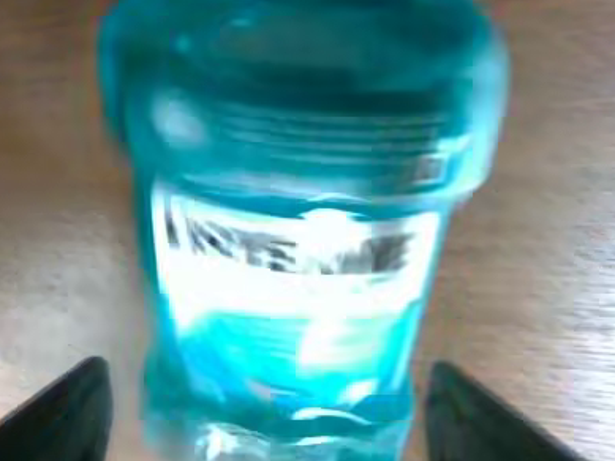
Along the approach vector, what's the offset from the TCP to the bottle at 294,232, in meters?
0.011 m
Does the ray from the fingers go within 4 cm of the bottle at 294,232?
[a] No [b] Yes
[b] Yes
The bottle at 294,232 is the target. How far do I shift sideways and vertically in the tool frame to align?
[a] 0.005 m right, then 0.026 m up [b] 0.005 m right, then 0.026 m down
[a] 0.005 m right, then 0.026 m up
